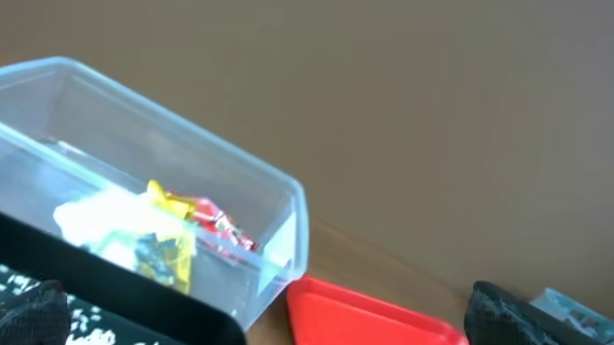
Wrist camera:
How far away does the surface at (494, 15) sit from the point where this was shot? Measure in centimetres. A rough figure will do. Around 55 cm.
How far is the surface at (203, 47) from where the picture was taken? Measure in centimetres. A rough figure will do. The camera is 56 cm from the surface at (203, 47).
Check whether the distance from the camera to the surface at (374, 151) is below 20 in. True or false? false
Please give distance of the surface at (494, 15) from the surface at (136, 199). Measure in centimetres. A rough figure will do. Around 50 cm.
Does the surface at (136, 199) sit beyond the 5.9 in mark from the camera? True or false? true
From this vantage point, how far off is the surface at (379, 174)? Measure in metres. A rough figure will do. Around 0.65 m.
